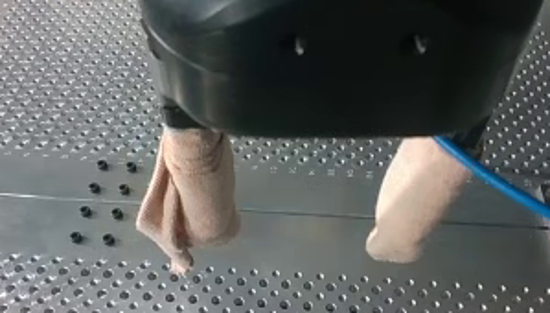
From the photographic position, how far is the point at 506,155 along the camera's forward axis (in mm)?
593

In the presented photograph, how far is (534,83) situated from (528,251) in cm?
24.6

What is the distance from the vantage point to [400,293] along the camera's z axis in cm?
48.7

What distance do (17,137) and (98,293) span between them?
0.739ft

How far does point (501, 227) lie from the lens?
53.1cm

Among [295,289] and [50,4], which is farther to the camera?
[50,4]

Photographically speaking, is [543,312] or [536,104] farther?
[536,104]

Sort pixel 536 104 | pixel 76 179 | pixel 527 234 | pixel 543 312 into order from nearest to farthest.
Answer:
1. pixel 543 312
2. pixel 527 234
3. pixel 76 179
4. pixel 536 104

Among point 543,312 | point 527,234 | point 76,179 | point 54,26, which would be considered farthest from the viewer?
point 54,26

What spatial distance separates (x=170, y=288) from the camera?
0.486 m

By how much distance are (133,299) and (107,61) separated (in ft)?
1.093

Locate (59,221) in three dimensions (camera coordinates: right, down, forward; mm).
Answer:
(-206, 63, 534)

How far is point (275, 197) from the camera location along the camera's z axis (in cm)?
55.5

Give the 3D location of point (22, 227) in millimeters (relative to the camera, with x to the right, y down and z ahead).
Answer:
(-239, 67, 530)

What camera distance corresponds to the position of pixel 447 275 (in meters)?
0.496

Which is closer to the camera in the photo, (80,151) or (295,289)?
(295,289)

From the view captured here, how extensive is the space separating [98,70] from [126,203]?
21.3cm

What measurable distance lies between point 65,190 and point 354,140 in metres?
0.303

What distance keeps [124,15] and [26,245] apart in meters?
0.367

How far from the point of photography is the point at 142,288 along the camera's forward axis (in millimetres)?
486

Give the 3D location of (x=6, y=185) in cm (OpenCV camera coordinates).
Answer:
(-27.0, 2.9, 56.4)

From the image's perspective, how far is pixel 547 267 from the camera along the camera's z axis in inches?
19.76

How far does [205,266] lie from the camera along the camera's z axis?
0.502 meters
